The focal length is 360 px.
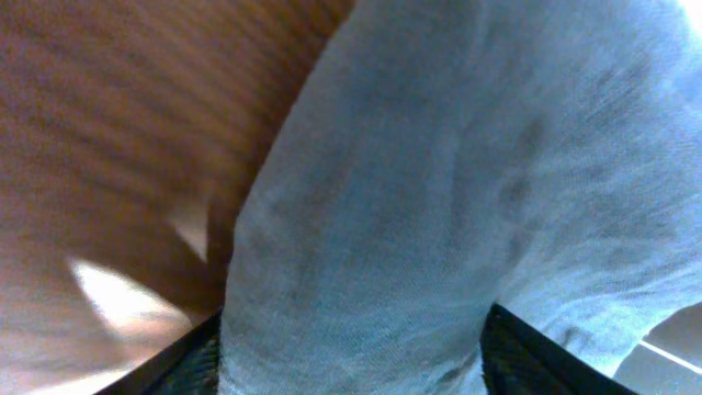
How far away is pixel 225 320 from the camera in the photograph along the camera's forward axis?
0.084 m

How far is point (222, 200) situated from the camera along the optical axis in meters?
0.083

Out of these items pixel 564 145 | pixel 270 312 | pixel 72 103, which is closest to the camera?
pixel 72 103

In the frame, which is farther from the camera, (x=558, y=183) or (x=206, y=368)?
(x=558, y=183)

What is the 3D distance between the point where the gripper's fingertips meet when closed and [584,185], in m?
0.093

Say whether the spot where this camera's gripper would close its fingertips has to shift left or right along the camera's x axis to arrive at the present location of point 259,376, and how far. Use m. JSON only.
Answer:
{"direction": "left", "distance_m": 0.020}

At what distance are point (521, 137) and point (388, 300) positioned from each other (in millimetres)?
63

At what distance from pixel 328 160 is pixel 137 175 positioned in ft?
0.126

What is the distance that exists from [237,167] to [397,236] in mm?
41

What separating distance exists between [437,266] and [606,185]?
0.261 feet

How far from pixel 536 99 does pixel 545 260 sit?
5.7cm

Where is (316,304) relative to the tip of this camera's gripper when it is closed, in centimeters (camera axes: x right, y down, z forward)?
(-0.7, -1.0, -1.4)

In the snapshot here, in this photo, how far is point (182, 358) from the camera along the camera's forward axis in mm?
67

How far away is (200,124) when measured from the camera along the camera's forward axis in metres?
0.073

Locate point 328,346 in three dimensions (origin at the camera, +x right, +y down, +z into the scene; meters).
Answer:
(-0.006, 0.034, 0.082)

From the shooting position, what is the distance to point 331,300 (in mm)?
82

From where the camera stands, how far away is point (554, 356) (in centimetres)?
6.6

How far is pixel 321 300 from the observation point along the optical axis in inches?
3.21

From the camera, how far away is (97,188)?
0.218ft

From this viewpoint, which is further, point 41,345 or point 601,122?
point 601,122

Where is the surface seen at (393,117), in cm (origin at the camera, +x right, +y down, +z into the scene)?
(0.9, -1.9, 8.3)

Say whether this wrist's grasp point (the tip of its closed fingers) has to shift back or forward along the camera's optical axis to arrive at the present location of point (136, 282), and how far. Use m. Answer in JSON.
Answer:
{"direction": "back", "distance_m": 0.017}

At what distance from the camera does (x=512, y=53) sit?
0.094 m

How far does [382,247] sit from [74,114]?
0.066 metres

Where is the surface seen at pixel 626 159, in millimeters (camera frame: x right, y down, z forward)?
(97, -14, 125)

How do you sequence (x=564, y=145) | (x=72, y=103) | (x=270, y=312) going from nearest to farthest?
1. (x=72, y=103)
2. (x=270, y=312)
3. (x=564, y=145)

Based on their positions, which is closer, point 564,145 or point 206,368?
point 206,368
